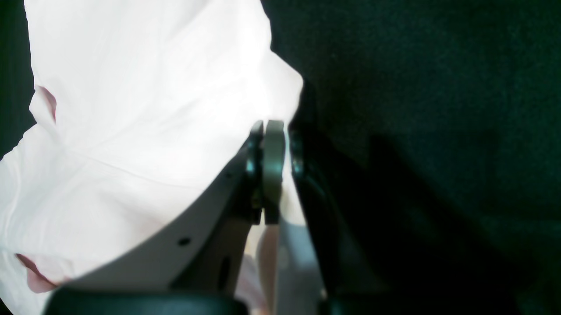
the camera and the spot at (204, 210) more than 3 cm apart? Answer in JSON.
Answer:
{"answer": true}
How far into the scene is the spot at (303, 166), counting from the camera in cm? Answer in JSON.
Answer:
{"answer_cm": 9.3}
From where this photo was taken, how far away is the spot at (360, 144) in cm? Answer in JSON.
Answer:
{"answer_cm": 10.1}
